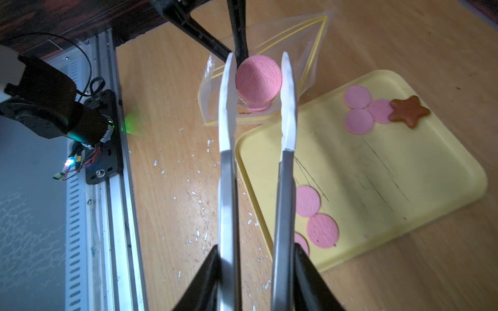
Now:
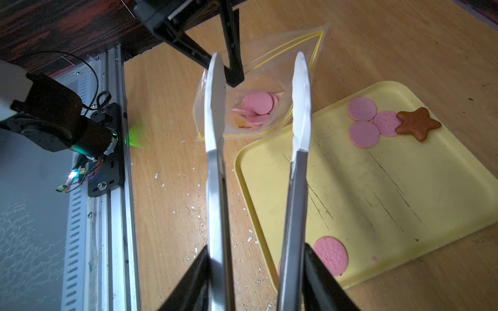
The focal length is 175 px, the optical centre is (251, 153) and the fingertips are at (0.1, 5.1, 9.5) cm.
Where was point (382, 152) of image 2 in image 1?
[375, 138]
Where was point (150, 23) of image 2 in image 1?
[160, 4]
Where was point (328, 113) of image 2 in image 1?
[325, 101]
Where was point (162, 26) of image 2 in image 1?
[172, 8]
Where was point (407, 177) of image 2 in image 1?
[397, 161]
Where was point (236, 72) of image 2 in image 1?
[241, 57]
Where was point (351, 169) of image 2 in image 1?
[346, 154]
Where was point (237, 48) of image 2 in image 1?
[243, 32]
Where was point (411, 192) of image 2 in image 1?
[401, 175]
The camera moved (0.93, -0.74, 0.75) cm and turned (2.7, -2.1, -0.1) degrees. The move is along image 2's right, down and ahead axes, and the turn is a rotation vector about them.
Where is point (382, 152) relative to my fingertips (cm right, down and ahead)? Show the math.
In image 1: (375, 138)
Lens distortion: small
Without the rotation = (375, 138) rotated by (-2.7, 2.1, 0.1) degrees = (385, 146)
Disparity in y = 146 - 152 = -6 px, too small to triangulate
Estimated depth ≈ 26.2 cm
Right of the camera = (x - centre x) × depth / focal length = (382 - 251) × 26.2 / 175 = 19.6 cm
Down from the camera = (y - centre y) × depth / focal length = (152 - 153) × 26.2 / 175 = -0.1 cm
From the fingertips = (right, down, depth) - fingertips = (19.6, -0.1, 26.2) - (0.1, 5.1, 9.5) = (19.5, -5.2, 16.7) cm
If I closed now, would that point be between the fingertips? no
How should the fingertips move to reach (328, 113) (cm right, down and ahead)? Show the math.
In image 1: (325, 101)
Lens distortion: small
Without the rotation = (325, 101) rotated by (-2.7, 2.1, 0.1) degrees = (332, 109)
Disparity in x = 332 - 328 = 4 px, too small to triangulate
Estimated depth ≈ 30.0 cm
Right of the camera ≈ 13.2 cm
Down from the camera ≈ -6.5 cm
From the fingertips = (right, down, depth) - fingertips = (13.2, -6.5, 30.0) - (0.1, 5.1, 9.5) = (13.1, -11.6, 20.5) cm
If I closed now, would that point be between the fingertips? no
